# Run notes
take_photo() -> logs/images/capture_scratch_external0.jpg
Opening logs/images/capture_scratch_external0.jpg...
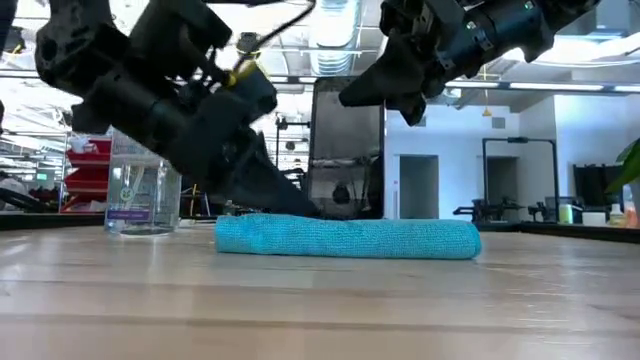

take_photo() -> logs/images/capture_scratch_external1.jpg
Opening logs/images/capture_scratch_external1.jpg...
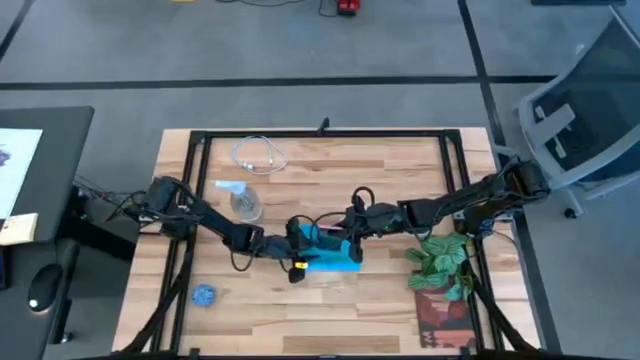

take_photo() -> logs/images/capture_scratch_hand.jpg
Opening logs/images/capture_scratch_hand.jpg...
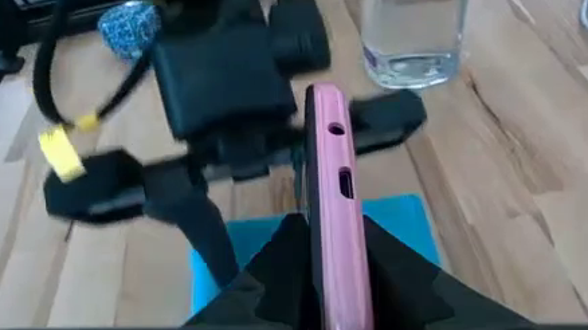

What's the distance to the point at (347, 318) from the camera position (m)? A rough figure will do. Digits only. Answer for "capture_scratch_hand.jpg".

0.07

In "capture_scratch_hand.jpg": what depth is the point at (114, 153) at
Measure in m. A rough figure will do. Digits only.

0.20

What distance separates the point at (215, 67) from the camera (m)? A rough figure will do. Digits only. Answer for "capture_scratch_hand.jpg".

0.16

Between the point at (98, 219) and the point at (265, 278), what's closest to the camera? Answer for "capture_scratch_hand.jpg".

point at (265, 278)

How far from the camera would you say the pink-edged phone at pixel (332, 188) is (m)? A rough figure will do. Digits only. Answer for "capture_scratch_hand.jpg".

0.09

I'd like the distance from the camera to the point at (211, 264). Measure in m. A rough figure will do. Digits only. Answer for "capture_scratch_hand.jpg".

0.21

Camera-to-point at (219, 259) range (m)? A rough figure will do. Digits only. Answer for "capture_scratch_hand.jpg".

0.21

